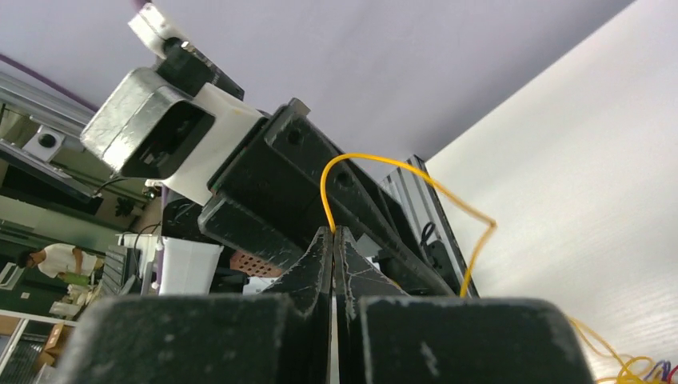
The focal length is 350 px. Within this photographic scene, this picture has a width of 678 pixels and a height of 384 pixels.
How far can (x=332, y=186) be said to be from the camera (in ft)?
0.575

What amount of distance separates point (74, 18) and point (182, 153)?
478 millimetres

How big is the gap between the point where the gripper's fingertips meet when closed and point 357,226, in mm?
30

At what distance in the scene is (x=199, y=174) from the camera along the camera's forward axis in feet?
0.588

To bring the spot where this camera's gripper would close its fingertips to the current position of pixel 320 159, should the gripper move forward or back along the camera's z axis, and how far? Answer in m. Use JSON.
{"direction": "forward", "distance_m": 0.023}

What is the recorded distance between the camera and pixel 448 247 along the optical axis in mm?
574

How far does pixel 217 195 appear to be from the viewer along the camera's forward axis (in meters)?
0.171

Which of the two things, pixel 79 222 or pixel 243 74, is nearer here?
pixel 243 74

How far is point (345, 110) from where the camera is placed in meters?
0.641

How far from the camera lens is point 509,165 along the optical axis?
552 mm

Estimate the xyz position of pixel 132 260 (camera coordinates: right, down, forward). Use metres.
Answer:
(-0.351, 0.115, 0.587)

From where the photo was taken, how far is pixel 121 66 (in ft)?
1.741

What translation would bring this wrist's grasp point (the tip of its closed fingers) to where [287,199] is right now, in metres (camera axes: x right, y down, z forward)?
(-0.025, -0.013, 0.036)

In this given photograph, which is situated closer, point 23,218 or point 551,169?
point 551,169

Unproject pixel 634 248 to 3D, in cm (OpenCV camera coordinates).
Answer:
(33.6, 6.2, 38.8)

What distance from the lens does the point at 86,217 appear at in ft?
12.462

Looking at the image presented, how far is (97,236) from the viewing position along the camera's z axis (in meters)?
3.781

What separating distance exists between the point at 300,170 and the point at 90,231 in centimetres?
450.5

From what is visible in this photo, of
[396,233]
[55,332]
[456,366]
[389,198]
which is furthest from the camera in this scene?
[55,332]

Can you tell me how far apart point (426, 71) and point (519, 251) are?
33.3cm

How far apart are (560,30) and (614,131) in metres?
0.223

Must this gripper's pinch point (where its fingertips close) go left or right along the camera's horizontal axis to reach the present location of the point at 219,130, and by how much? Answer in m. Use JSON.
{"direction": "left", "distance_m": 0.058}

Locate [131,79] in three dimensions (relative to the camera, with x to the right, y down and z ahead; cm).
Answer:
(-8.2, -4.6, 13.7)

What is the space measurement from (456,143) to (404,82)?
0.155m

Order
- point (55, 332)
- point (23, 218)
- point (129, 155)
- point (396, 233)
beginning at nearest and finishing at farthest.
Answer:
point (129, 155)
point (396, 233)
point (55, 332)
point (23, 218)

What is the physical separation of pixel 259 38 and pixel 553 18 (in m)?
0.475
